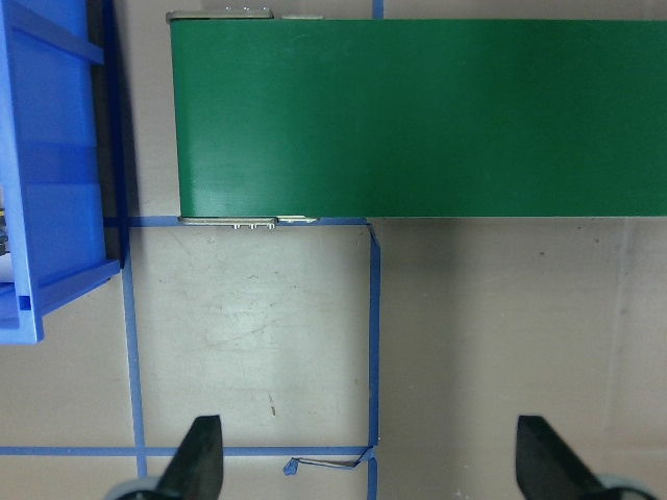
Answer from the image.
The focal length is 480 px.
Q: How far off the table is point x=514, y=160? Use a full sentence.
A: Point x=514, y=160 is 7.0 cm above the table.
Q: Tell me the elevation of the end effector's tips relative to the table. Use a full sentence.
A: To bring its tips level with the table, the hand must descend 31.1 cm.
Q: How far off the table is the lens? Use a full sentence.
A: The lens's height over the table is 45.9 cm.
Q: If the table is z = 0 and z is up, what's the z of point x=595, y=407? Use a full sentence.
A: Point x=595, y=407 is 0.0 cm above the table.
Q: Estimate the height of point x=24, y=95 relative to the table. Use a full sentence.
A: Point x=24, y=95 is 10.9 cm above the table.
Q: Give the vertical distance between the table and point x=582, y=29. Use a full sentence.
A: Relative to the table, the height of point x=582, y=29 is 6.9 cm.
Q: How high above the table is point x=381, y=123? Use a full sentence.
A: Relative to the table, the height of point x=381, y=123 is 6.8 cm.
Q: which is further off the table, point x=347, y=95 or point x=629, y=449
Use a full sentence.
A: Of point x=347, y=95 and point x=629, y=449, point x=347, y=95 is higher.
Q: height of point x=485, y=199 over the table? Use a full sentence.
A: Point x=485, y=199 is 7.1 cm above the table.
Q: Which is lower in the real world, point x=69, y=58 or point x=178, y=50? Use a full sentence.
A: The one that's lower is point x=69, y=58.
